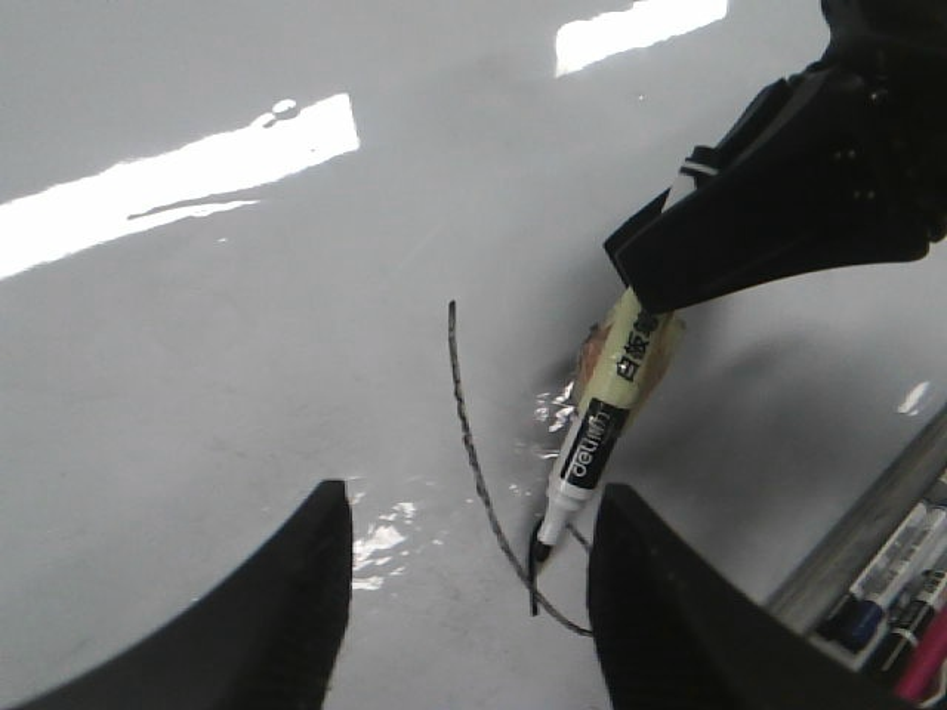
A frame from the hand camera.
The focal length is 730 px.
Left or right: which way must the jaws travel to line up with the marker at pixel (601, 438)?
right
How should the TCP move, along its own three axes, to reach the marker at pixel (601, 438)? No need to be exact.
4 cm right, 4 cm down, 10 cm forward
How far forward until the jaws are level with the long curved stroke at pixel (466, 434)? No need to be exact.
12 cm
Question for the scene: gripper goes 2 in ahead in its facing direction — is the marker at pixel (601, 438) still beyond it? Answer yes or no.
yes
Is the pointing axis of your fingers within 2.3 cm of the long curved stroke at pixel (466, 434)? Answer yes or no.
no
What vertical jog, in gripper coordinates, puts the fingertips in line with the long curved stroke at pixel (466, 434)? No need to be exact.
5 cm down
